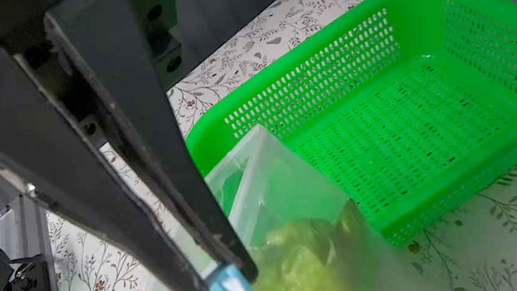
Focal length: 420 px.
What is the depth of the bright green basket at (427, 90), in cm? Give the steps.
Real size ≈ 25.2 cm
Edges: (335, 20), (460, 203)
Size in the image = √((460 − 335)² + (203 − 20)²) = 222 px
Depth = focal length × real size ÷ size in the image = 420 × 25.2 ÷ 222 = 47.7 cm
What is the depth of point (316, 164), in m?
0.515
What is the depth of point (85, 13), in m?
0.100
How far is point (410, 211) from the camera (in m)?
0.321
